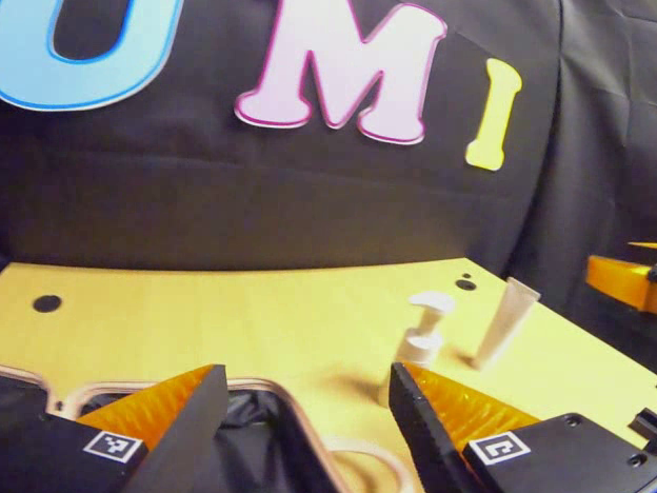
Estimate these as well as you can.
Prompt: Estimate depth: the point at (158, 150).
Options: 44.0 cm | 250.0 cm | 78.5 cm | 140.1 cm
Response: 44.0 cm

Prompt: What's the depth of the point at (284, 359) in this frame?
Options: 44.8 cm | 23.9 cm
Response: 44.8 cm

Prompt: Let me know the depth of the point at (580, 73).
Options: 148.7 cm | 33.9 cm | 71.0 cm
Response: 71.0 cm

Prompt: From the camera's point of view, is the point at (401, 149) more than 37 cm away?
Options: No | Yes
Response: Yes

